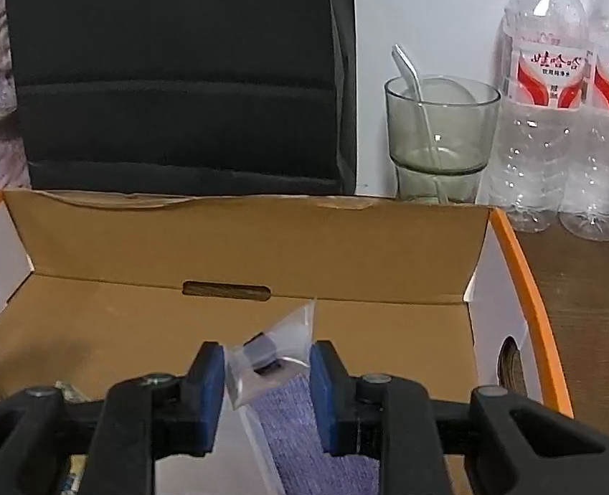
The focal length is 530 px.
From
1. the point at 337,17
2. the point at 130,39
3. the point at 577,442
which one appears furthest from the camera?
the point at 130,39

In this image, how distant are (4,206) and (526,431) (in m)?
0.35

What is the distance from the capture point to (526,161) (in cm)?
37.2

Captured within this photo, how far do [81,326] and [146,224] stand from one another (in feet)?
0.26

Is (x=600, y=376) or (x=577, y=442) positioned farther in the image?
(x=600, y=376)

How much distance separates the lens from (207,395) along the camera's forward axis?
3.96 inches

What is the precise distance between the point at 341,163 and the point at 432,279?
9.3cm

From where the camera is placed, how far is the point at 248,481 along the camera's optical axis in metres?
0.17

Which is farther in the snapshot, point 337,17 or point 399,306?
point 399,306

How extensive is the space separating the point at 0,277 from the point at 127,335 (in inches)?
4.20

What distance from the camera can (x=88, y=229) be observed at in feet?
1.10

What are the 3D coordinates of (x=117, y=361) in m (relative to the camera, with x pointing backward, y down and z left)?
(-0.291, 0.067, 0.107)

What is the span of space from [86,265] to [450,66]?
0.32m

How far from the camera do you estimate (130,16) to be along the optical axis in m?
0.32

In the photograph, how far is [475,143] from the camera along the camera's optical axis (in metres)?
0.35

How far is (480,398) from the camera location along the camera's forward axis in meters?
0.09

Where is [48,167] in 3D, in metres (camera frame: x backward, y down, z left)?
(-0.388, -0.063, 0.204)

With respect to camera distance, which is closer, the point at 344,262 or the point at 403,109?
the point at 344,262

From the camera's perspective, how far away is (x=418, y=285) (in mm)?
323

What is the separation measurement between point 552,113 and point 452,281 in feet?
0.48

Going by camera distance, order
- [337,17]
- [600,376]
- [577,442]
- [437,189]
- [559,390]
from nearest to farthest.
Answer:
[577,442] → [559,390] → [600,376] → [337,17] → [437,189]

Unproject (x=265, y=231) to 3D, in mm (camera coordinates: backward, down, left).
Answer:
(-319, -10, 24)

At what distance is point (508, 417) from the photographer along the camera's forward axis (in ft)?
0.27
